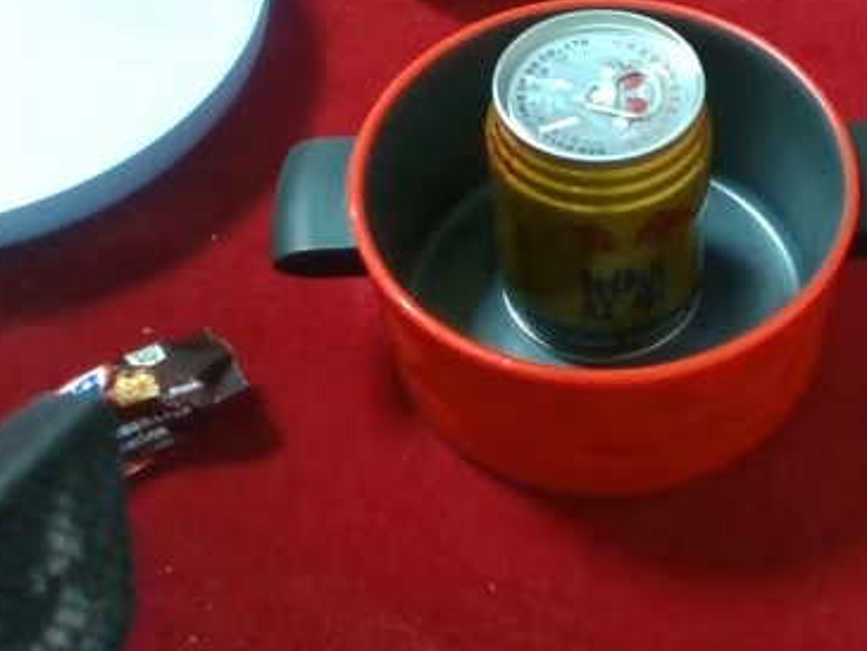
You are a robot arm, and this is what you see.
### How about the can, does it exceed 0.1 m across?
No

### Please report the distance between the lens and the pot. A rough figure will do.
0.37 m

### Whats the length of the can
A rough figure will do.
0.10 m

